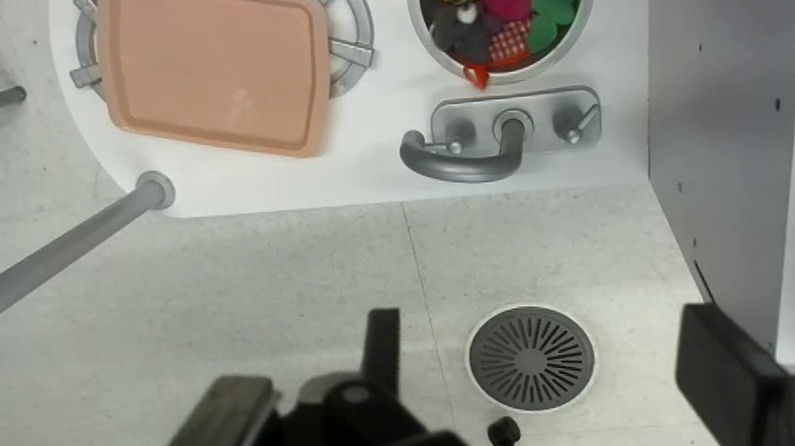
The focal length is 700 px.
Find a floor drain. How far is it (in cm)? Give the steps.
Position in the image: (531, 346)
Endpoints: (468, 359), (594, 359)
Apparent size = 594 - 468 = 126 px
Real size ≈ 23.7 cm
Distance = focal length * real size / apparent size = 700 * 23.7 / 126 = 131.7 cm
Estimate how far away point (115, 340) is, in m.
1.490
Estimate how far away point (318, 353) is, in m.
1.423
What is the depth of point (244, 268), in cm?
135.8
